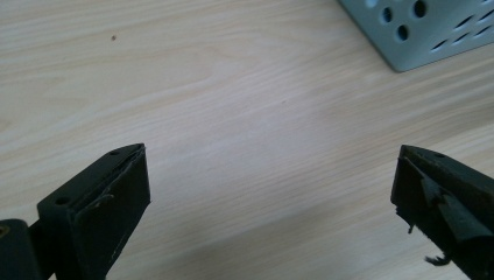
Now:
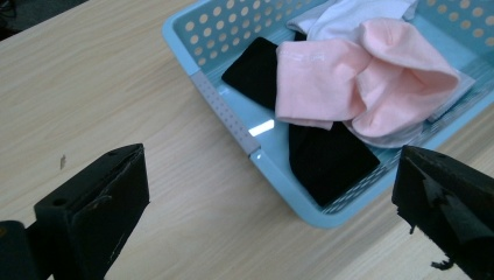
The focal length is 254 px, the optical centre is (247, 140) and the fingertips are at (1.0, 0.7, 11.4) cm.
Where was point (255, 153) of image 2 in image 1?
out of view
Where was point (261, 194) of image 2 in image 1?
[337, 33]
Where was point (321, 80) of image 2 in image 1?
out of view
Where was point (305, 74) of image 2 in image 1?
out of view
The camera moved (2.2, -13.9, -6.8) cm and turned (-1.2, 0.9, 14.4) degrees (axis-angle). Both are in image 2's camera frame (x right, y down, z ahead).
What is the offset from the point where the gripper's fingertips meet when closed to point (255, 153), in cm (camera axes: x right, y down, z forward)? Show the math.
Same point in image 1: out of view, so can't triangulate
Depth: about 16.8 cm
Right of the camera = (x - centre x) * depth / focal length = (255 - 247) * 16.8 / 254 = 0.5 cm
Down from the camera = (y - centre y) * depth / focal length = (153 - 140) * 16.8 / 254 = 0.9 cm
From the fingertips = (right, down, depth) - fingertips = (0.5, 0.9, 16.8) - (1.0, 0.7, 11.4) = (-0.5, 0.2, 5.4) cm
Between the fingers? no
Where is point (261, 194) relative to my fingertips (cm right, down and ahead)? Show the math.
Same point in image 1: (337, 33)
Lens distortion: small
With the camera's turn undone = (337, 33) rotated by (1.2, -0.9, -14.4) degrees = (303, 9)
Shift in y = 9 - 194 = -185 px
Pixels from centre = 9 - 140 = -131 px
Depth = (focal length * move down - pixels from centre * move ahead) / shift = (254 * (-13.9) - (-131) * (-6.8)) / (-185) = (-3530.6 - 890.8) / (-185) = -4421.4 / (-185) = 23.9 cm
Right of the camera = (x - centre x) * depth / focal length = (261 - 247) * 23.9 / 254 = 1.3 cm
Down from the camera = (y - centre y) * depth / focal length = (194 - 140) * 23.9 / 254 = 5.1 cm
From the fingertips = (right, down, depth) - fingertips = (1.3, 5.1, 23.9) - (1.0, 0.7, 11.4) = (0.3, 4.4, 12.5) cm
Between the fingers? no
